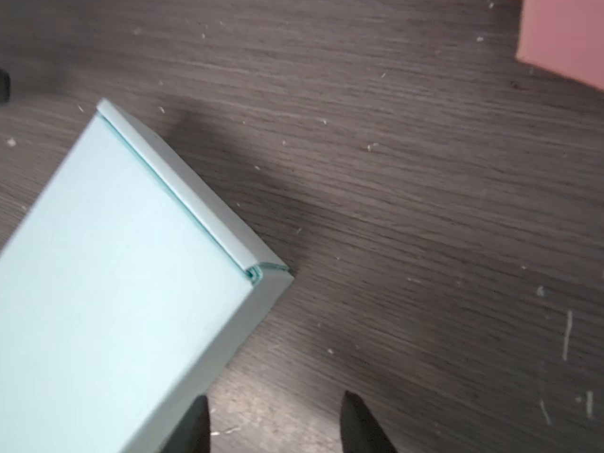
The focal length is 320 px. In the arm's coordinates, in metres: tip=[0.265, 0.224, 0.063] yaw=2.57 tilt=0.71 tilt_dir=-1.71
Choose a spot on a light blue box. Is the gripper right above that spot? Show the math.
Light blue box: at (132, 281)
Spot straight below the gripper: (311, 370)
Error right in the image ≈ -0.060 m
Error up in the image ≈ 0.036 m
Image right, in the arm's axes = (cos(yaw), sin(yaw)) = (cos(2.57), sin(2.57)) = (-0.841, 0.541)
Image up, in the arm's axes = (-sin(yaw), cos(yaw)) = (-0.541, -0.841)
Move = error right × image right + error up × image up = -0.060 × (-0.841, 0.541) + 0.036 × (-0.541, -0.841) = (0.031, -0.063) m
New position = tip + move = (0.265, 0.224) + (0.031, -0.063) = (0.296, 0.161) m
Length of the move = √(0.031² + (-0.063)²) = 0.070 m
Lined up (within 0.02 m)? 0.070 ≥ 0.02, so no
